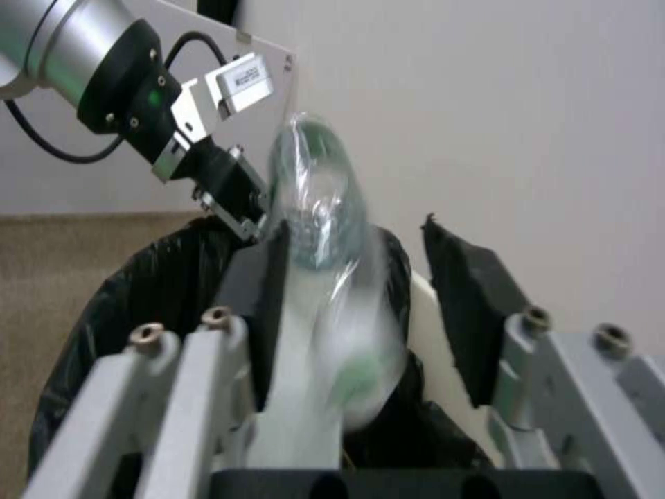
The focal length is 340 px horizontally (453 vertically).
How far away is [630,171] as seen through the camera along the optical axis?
482 mm

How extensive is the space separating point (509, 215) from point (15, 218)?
984 millimetres

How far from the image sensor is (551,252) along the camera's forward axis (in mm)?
559

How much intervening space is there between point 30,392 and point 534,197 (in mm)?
847

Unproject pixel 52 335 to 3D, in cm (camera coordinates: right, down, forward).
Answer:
(-48.8, 11.1, 58.8)

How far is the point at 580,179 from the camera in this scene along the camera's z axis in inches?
20.62

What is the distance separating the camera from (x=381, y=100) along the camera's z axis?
30.91 inches

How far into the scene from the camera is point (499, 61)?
59.9 centimetres

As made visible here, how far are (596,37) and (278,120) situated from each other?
29.82 inches

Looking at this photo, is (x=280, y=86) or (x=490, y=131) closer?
(x=490, y=131)

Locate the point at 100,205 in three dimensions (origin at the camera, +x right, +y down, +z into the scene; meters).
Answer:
(-0.553, -0.081, 0.803)

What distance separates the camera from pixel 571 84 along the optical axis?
1.726 ft

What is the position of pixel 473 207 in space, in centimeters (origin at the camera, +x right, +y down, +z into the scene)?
(27.2, -6.2, 64.8)

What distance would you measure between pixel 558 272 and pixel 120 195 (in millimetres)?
938

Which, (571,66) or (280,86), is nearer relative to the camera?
(571,66)

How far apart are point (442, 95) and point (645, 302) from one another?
417mm

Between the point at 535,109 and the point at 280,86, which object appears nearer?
the point at 535,109

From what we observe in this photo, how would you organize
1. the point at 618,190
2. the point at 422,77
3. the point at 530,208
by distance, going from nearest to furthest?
1. the point at 618,190
2. the point at 530,208
3. the point at 422,77

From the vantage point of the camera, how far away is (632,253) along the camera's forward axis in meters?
0.48

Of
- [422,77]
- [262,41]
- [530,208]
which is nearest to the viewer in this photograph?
[530,208]

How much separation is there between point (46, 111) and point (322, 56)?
0.62m

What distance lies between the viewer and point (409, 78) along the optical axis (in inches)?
28.79

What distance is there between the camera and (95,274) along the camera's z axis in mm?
702
